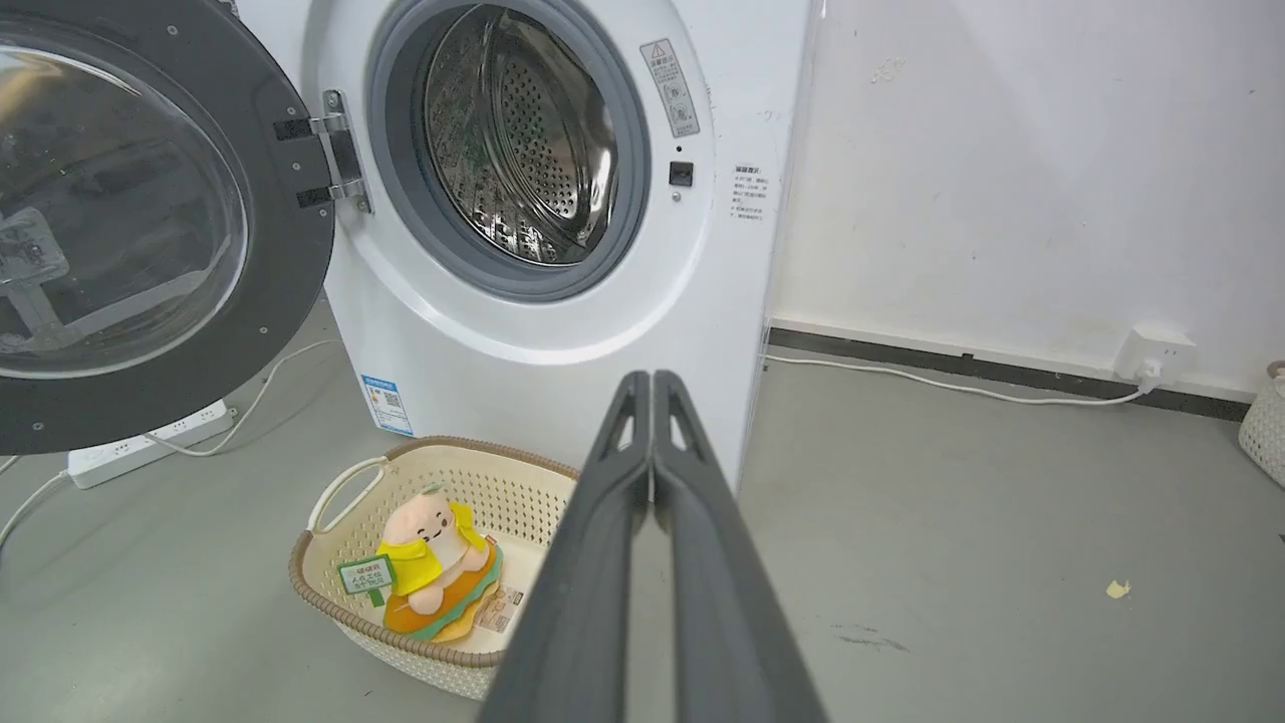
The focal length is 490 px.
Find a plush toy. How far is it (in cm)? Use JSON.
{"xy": [444, 558], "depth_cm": 53.2}
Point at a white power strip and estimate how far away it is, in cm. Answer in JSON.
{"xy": [100, 463], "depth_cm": 76.1}
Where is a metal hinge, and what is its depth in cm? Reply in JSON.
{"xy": [327, 127], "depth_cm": 55.1}
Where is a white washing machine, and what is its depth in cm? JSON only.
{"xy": [515, 154], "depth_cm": 79.7}
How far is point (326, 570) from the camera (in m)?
0.520
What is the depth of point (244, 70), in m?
0.463
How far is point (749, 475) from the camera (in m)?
0.792
